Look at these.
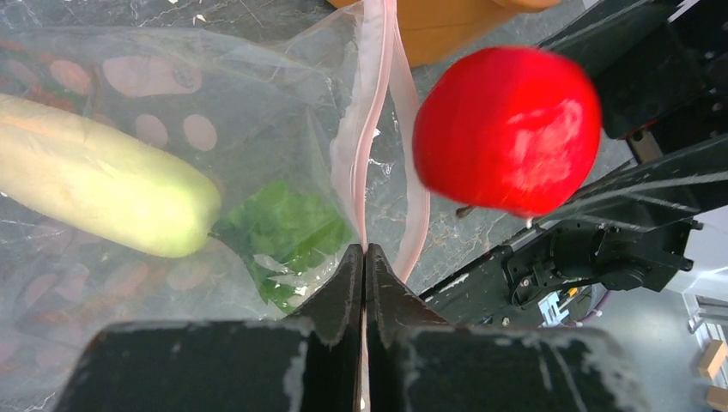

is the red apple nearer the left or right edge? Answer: right
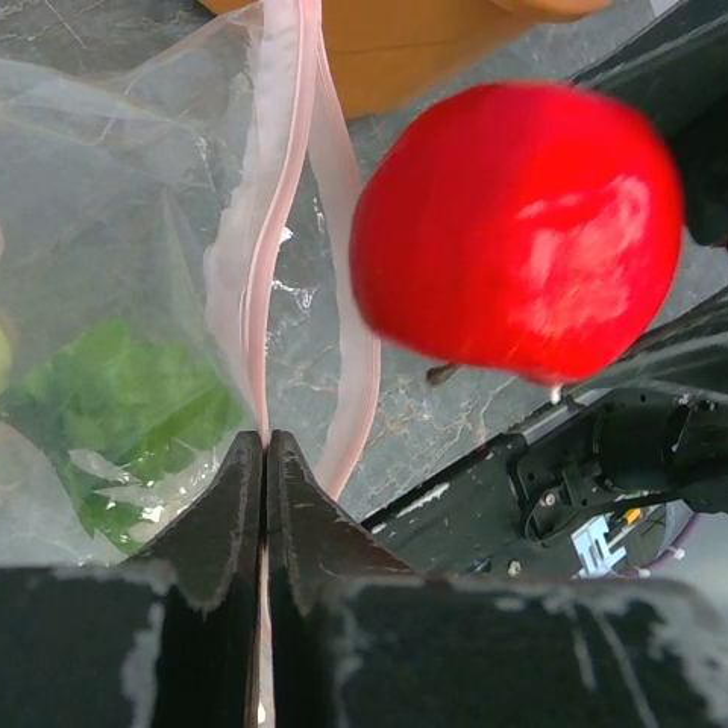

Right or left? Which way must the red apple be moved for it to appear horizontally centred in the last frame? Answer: left
